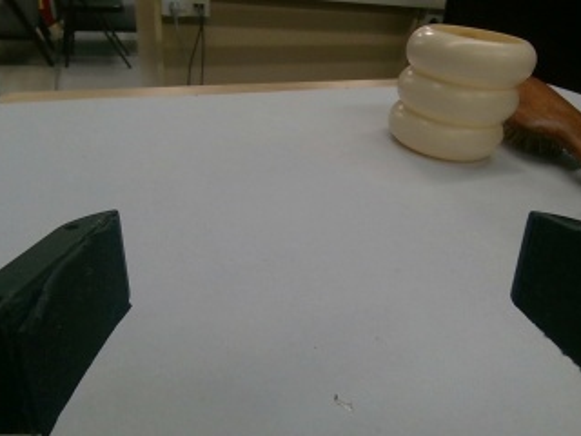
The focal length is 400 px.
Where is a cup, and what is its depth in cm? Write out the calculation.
Position in the image: (460, 89)
Edges: (398, 78), (516, 107)
Span in the image = √((516 − 398)² + (107 − 78)²) = 122 px
Real span ≈ 10.1 cm
Distance from the camera = focal length × real span / span in the image = 400 × 10.1 / 122 = 33.1 cm
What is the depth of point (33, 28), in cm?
288.3
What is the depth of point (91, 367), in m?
0.153
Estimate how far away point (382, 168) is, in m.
0.330
